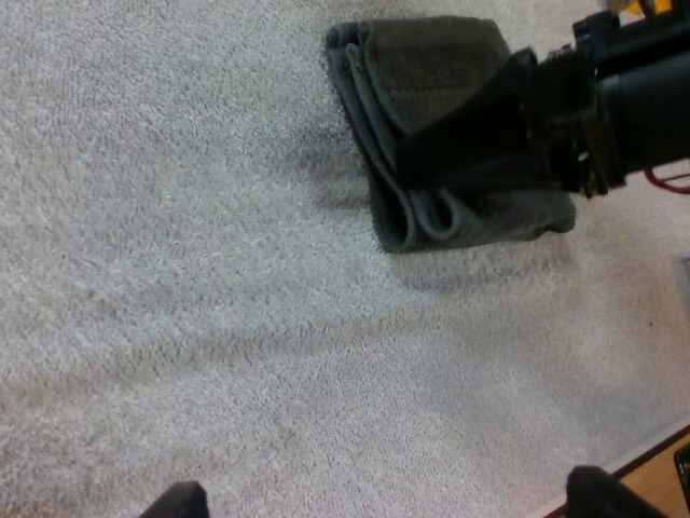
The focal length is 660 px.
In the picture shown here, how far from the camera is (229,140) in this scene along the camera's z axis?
31.6cm

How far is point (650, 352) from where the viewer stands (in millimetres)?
490

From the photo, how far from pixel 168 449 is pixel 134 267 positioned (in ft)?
0.251

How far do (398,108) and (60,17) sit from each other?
169mm

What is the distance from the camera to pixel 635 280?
0.501 metres

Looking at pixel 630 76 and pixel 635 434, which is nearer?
pixel 630 76

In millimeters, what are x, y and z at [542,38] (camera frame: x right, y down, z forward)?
(137, -173, 494)

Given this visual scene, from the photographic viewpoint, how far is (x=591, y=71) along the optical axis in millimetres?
230

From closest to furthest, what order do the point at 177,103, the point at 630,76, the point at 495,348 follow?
the point at 630,76 < the point at 177,103 < the point at 495,348

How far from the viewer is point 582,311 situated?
0.453 m

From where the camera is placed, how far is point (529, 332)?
416mm

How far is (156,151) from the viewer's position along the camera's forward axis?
0.293 meters

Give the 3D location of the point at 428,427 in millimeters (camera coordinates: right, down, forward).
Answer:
(37, 84, 351)

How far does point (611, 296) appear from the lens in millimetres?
477

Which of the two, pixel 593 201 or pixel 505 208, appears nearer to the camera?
pixel 505 208

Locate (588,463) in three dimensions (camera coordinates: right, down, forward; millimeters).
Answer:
(145, 123, 420)

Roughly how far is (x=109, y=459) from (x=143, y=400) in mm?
25

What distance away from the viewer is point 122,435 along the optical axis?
25.9cm

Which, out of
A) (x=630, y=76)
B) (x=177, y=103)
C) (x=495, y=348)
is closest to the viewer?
(x=630, y=76)

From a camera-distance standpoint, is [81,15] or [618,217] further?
[618,217]

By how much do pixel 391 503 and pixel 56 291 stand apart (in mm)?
185

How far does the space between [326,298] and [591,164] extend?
0.142 metres

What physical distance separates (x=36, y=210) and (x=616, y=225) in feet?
1.322
